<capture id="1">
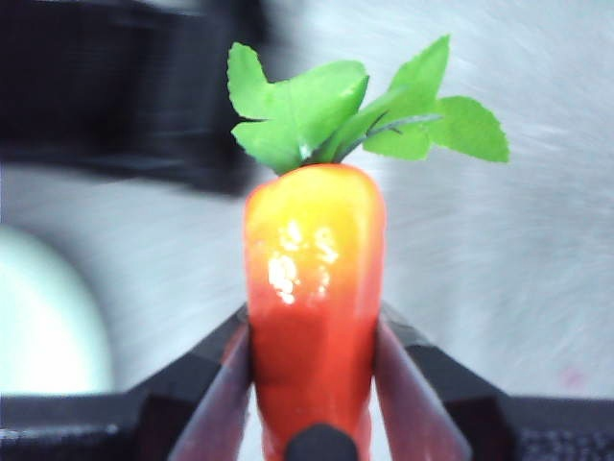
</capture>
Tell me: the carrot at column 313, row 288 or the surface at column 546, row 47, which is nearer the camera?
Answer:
The carrot at column 313, row 288.
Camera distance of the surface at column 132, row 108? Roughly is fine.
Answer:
0.26 metres.
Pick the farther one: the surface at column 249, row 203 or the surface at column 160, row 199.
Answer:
The surface at column 160, row 199.
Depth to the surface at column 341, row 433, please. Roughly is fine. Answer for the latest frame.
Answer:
0.09 metres.
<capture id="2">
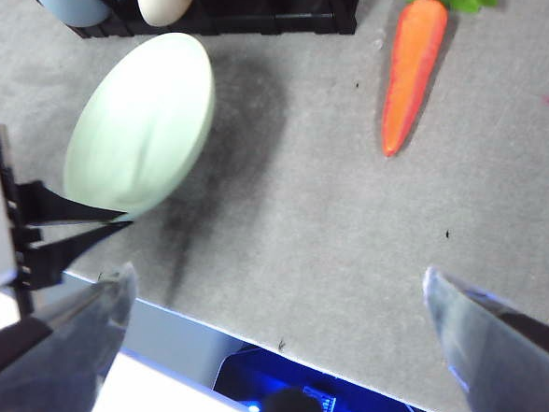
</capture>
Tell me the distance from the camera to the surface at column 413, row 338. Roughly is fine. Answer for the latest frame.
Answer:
0.32 metres.
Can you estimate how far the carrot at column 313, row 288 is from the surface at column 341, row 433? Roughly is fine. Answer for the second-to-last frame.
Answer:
0.03 metres.
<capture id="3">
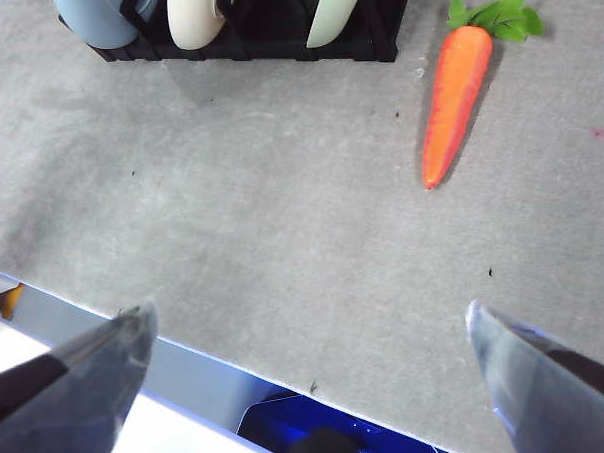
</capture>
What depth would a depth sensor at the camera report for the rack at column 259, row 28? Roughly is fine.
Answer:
0.49 metres.
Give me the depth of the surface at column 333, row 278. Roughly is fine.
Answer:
0.38 metres.
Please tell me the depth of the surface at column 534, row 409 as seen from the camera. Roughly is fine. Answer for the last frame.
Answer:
0.10 metres.
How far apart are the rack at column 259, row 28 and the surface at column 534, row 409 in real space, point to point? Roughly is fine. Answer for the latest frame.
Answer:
0.48 metres.
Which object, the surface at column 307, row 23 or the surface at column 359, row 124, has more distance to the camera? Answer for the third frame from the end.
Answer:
The surface at column 307, row 23.
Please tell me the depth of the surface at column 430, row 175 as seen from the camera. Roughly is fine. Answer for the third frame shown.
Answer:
0.36 metres.
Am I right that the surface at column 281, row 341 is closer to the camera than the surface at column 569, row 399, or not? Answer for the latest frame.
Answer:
No.
